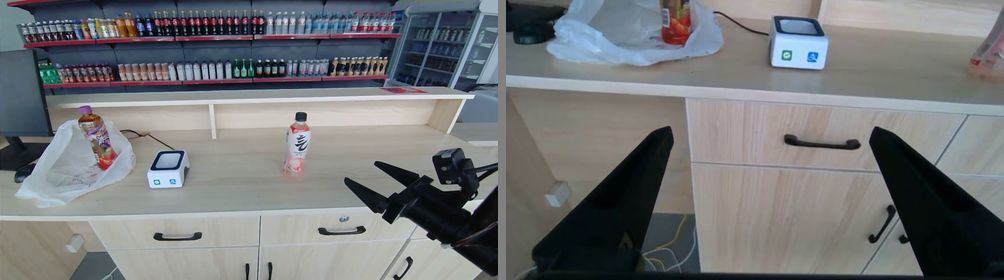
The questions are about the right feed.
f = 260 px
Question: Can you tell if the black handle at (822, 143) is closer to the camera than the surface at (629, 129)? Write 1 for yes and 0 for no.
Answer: 1

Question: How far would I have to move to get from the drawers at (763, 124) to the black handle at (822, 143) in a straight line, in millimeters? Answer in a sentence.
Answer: A straight line from the drawers at (763, 124) to the black handle at (822, 143) would be 106 mm long.

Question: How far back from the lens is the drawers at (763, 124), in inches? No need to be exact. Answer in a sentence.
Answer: The z-distance from the camera to the drawers at (763, 124) is 17 in.

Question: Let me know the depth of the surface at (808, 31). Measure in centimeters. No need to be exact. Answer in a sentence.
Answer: In this image, the depth of the surface at (808, 31) is roughly 47 cm.

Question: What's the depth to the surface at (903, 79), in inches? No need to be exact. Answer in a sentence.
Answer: In this image, the depth of the surface at (903, 79) is roughly 19 in.

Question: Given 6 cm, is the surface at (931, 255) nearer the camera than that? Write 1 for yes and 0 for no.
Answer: 0

